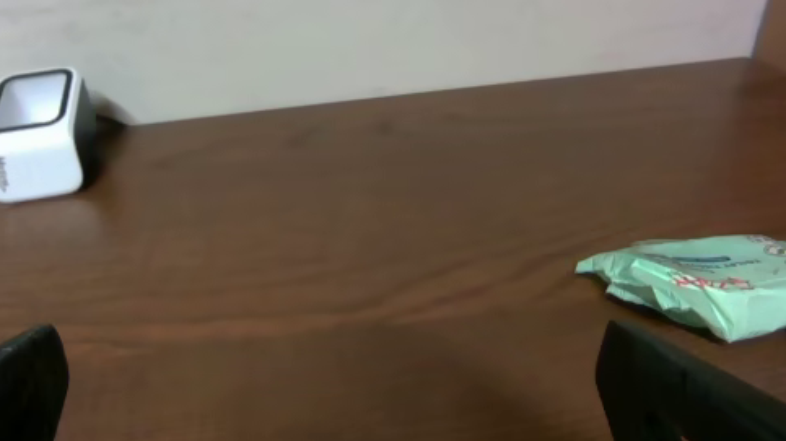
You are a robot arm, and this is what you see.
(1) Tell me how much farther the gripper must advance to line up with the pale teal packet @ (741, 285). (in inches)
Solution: Approx. 6.3 inches.
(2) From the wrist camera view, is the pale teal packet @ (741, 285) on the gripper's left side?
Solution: no
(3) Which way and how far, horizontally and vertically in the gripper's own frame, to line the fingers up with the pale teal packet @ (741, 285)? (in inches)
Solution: Right by 8.7 inches, down by 3.8 inches.
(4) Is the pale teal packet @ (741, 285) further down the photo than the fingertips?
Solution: No.
